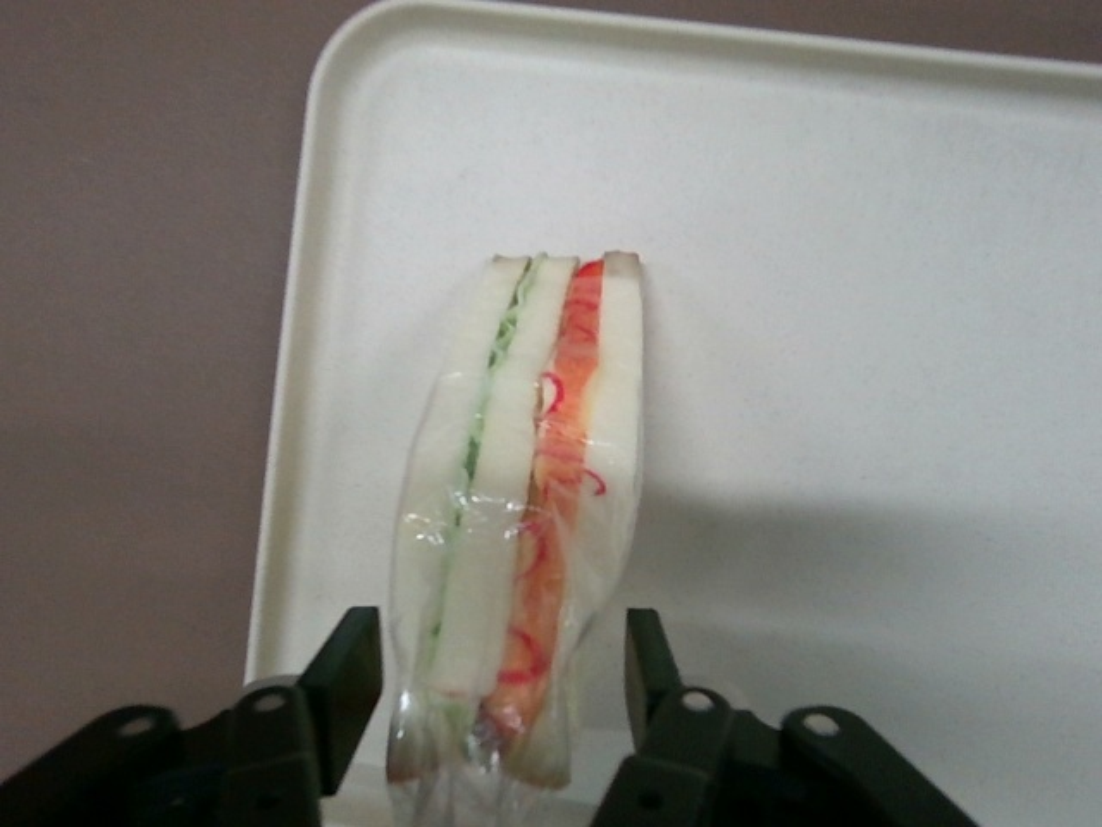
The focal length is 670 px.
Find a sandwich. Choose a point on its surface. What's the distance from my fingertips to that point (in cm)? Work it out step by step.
Where the fingertips would meet: pixel (506, 636), depth ≈ 16.3 cm
Sandwich: pixel (515, 519), depth ≈ 14.3 cm
Ahead = object depth - fingertip depth = 14.3 - 16.3 = -2.0 cm
Right of the fingertips ≈ 0.4 cm
Down from the fingertips ≈ -3.2 cm
Straight-line distance = sqrt(ahead^2 + right^2 + down^2) = sqrt((-2.0)^2 + 0.4^2 + (-3.2)^2) = 3.8 cm
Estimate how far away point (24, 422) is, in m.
0.234
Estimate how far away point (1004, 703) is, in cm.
21.1
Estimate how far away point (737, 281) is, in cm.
20.8
